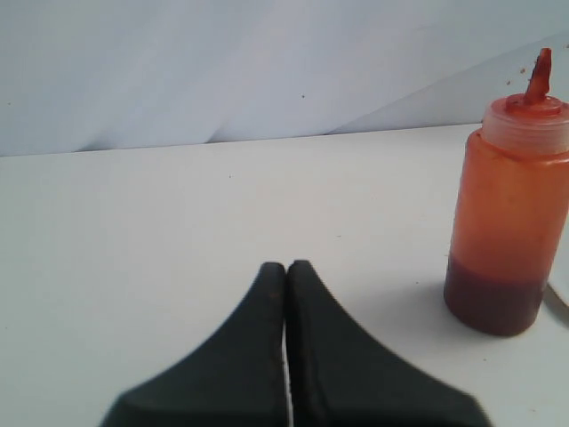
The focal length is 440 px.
Need depth of the spot at pixel (190, 230) from the camera. The z-distance from the camera to the spot at pixel (190, 230) is 19 in.
What's the depth of the bottle seen at (507, 205) in this frame? Looking through the camera, the bottle seen at (507, 205) is about 11 in away.
What distance is the spot at pixel (210, 108) from the camera at? The estimated depth of the spot at pixel (210, 108) from the camera is 27 in.
